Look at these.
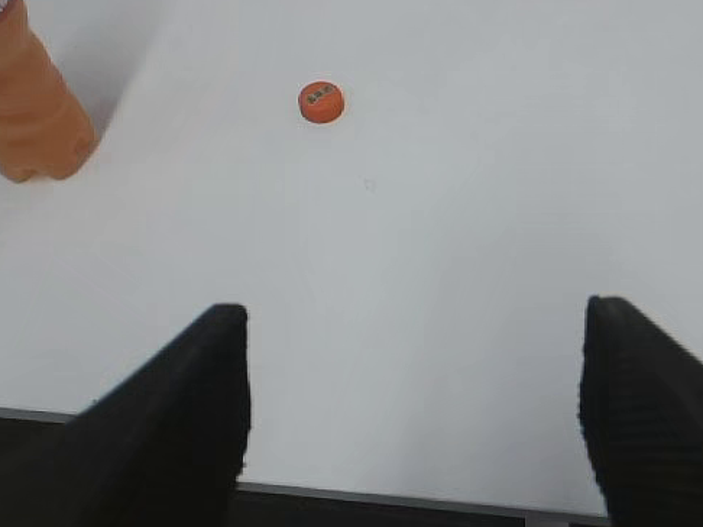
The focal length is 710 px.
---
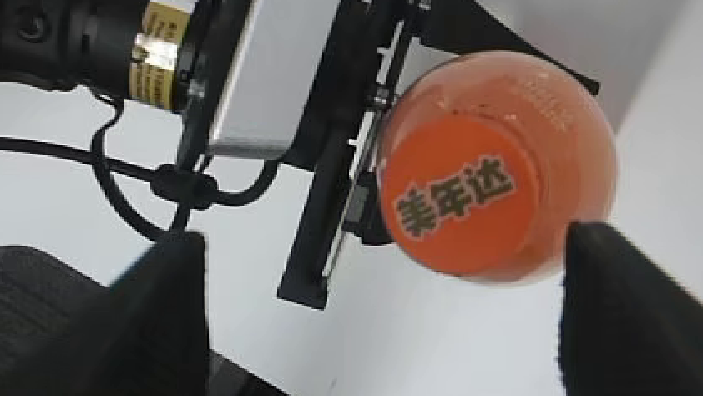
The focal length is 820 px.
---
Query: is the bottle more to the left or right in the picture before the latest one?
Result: Left.
